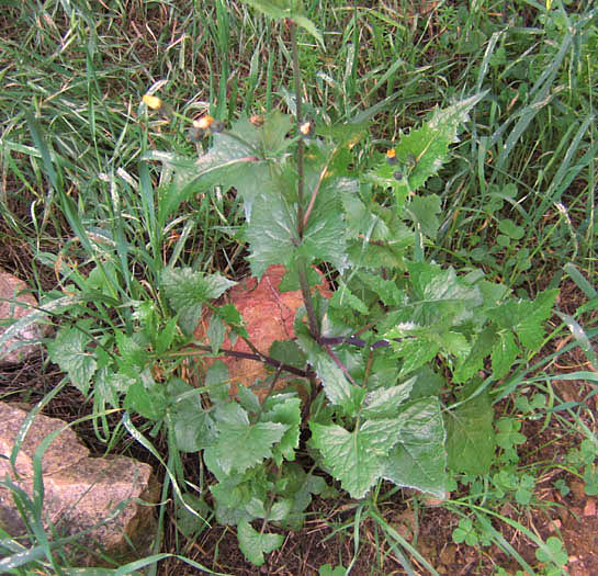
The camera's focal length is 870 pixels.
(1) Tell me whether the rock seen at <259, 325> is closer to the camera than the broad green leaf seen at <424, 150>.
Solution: nope
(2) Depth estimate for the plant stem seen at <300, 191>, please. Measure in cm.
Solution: around 76.5 cm
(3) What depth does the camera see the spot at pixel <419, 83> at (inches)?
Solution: around 44.0 in
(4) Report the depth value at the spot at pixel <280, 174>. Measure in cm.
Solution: around 73.3 cm
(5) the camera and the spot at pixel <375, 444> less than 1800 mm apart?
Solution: yep
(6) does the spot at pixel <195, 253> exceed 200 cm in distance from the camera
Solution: nope
